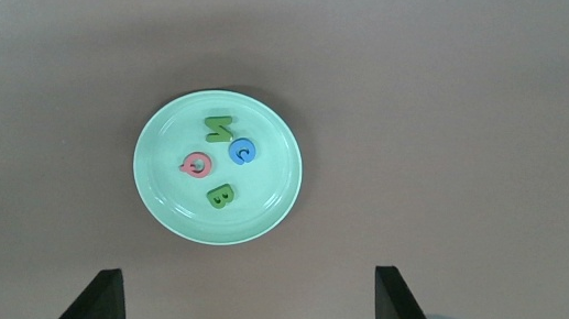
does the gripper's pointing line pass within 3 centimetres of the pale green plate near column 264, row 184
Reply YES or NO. NO.
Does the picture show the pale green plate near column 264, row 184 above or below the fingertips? Above.
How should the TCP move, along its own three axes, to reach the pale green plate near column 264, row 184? Left by 0.2 centimetres / down by 6.2 centimetres / forward by 36.3 centimetres.
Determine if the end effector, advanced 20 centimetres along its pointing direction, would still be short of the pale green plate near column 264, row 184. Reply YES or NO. YES.
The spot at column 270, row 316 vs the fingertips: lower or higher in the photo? Lower.
